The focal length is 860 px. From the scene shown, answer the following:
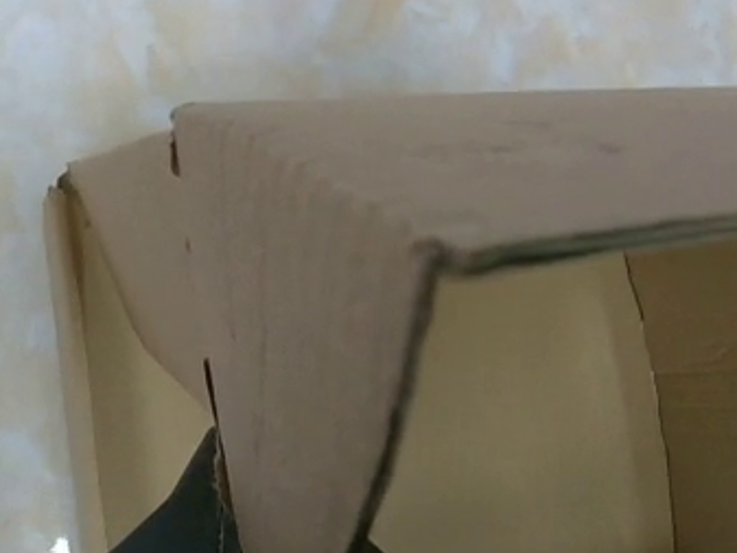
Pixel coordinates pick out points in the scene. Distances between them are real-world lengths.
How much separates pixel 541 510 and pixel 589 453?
0.105 feet

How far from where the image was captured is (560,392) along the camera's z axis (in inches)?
14.24

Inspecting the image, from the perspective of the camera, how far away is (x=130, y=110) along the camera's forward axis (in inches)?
12.65

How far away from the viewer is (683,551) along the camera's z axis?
0.371m

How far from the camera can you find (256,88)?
0.343 m

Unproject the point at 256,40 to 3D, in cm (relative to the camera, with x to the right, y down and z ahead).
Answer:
(-4.5, -9.4, 34.6)

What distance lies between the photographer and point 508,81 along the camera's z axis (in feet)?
1.285

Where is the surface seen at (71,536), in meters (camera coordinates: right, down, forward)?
(-0.107, 0.094, 0.291)

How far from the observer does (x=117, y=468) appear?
0.295 m

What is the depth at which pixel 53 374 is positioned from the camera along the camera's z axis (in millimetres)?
296

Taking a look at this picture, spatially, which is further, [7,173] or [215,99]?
[215,99]

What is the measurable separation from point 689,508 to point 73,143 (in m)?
0.292

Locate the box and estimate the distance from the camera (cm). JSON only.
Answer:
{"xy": [523, 379], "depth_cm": 35.5}

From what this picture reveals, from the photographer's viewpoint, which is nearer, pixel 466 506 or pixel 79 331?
pixel 79 331

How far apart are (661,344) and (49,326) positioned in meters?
0.249

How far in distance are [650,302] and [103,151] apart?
23.0 centimetres

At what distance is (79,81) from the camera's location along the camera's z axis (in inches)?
12.40
